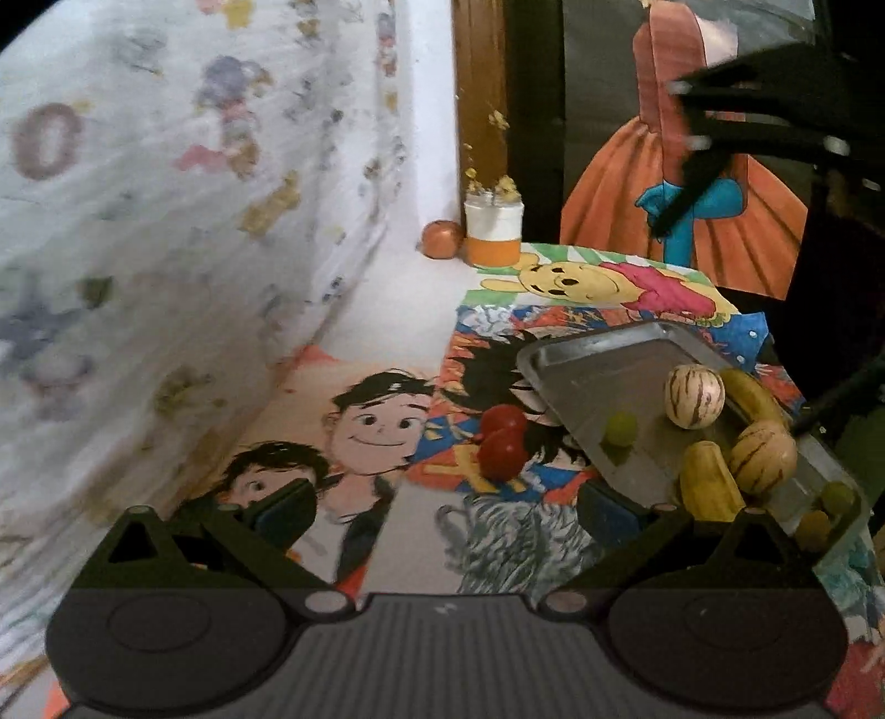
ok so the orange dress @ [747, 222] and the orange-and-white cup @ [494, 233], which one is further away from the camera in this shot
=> The orange dress is deeper.
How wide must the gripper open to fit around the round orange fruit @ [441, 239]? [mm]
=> My estimate is 64 mm.
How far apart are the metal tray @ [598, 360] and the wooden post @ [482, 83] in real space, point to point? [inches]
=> Somewhere around 18.5 in.
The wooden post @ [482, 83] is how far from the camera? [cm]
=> Somewhere near 50.5 cm.
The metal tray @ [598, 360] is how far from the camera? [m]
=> About 0.367 m from the camera.
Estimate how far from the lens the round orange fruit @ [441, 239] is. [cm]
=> About 59.1 cm.
